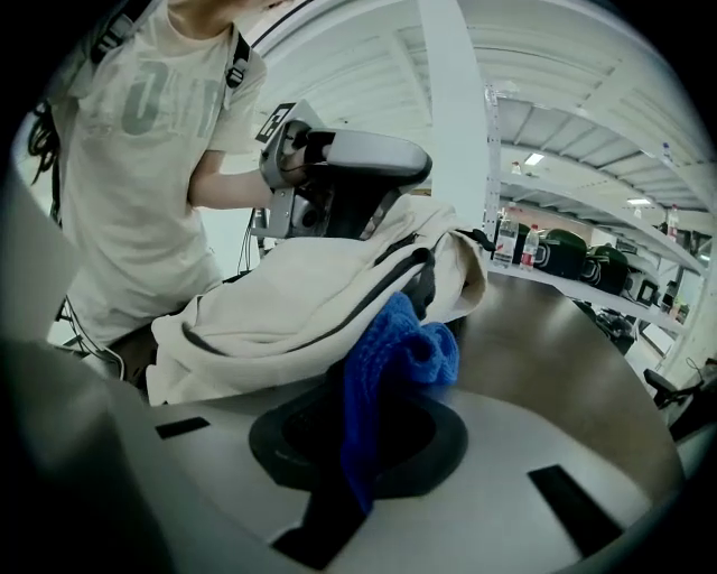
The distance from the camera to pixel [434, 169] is 56.7 centimeters.
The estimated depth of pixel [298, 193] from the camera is 14.0 centimeters.
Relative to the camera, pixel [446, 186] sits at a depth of 57.1 centimeters.
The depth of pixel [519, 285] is 37.2 centimeters.
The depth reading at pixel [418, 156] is 9.5 centimeters.
